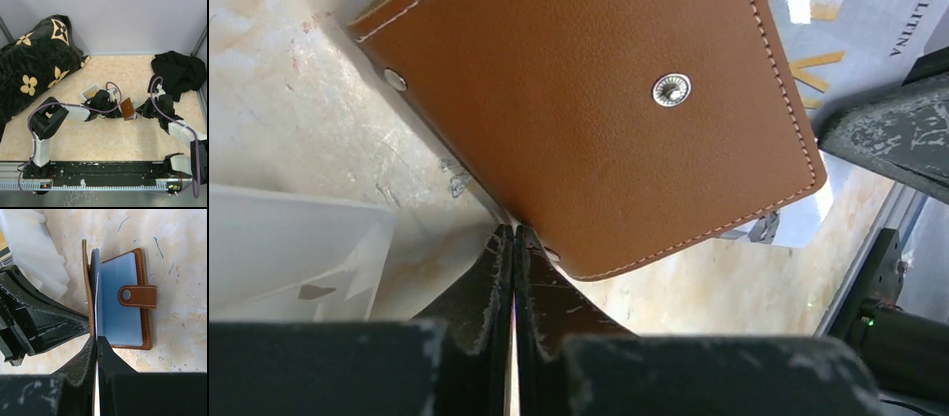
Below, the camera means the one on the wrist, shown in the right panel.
In this image, is the grey card @ 865,5 less than 210 mm from the tips of the fingers? Write 1 for yes and 0 for no.
=> 1
how much further does the gripper need to advance to be level with the wallet @ 591,84
Use mm. Roughly is fine. Number only.
=> 8
The gripper needs to line up with the wallet @ 591,84; what side-to-side move does that take? Use mm. Roughly is fine. Number only. Positive means right.
=> 18
